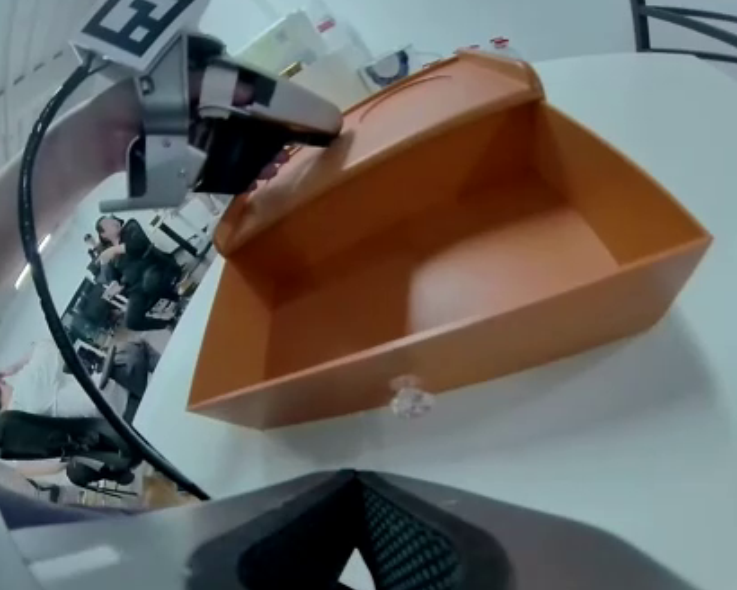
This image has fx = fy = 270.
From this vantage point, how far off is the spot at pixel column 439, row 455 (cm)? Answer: 11cm
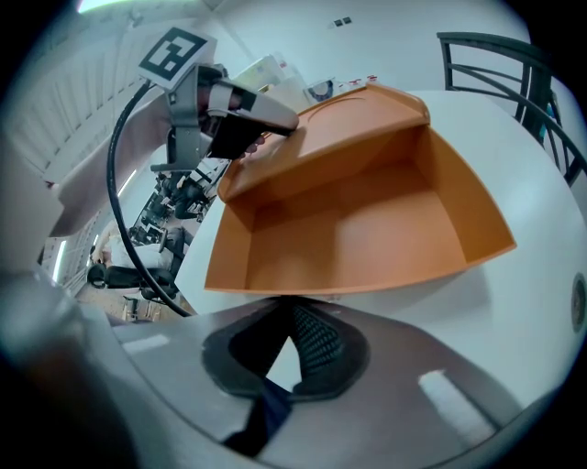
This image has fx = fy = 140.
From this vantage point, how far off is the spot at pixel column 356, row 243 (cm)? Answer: 12cm
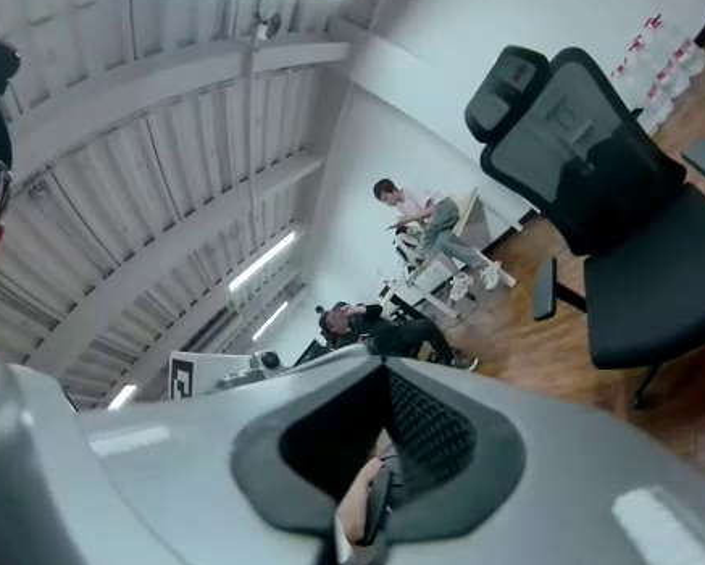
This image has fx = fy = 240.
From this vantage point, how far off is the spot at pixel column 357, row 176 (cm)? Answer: 303cm
